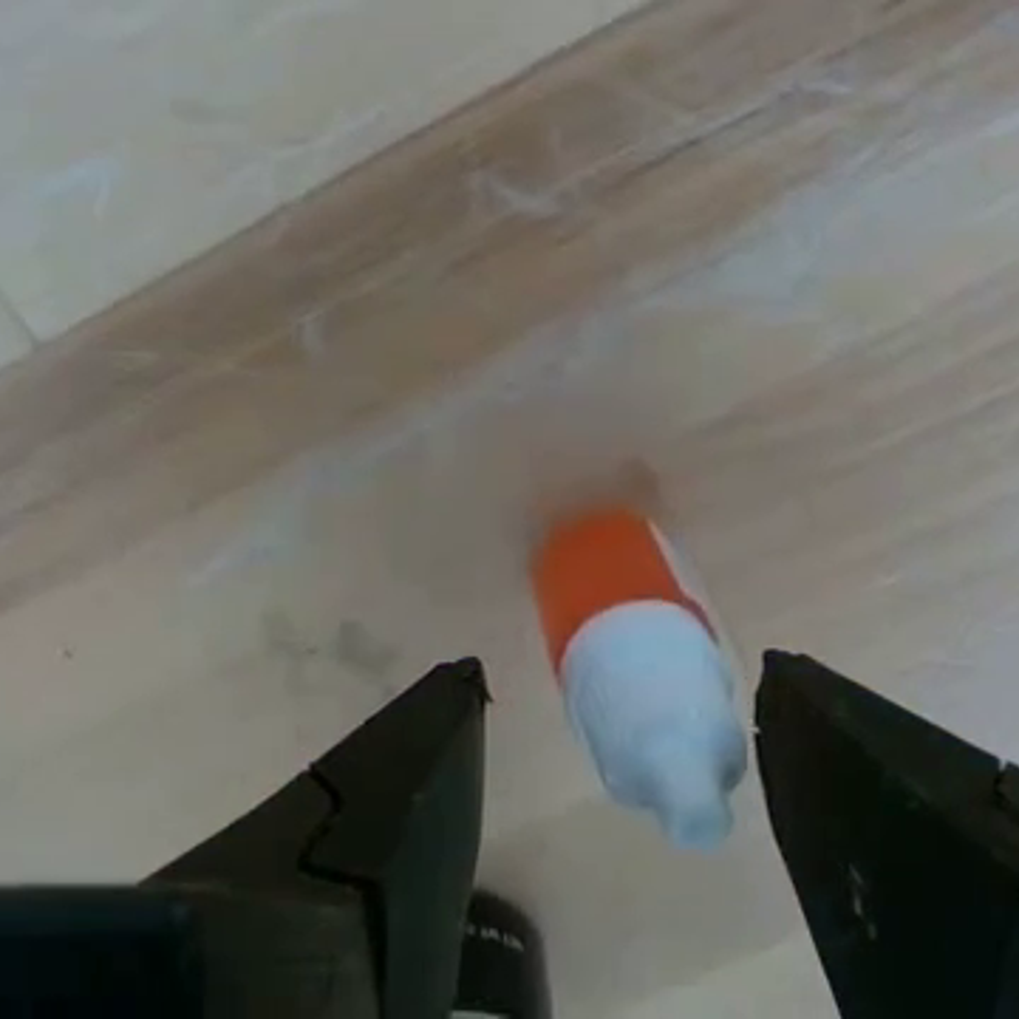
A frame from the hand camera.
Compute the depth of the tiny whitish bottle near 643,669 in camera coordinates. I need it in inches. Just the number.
3.8
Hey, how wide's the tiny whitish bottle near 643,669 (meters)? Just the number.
0.018
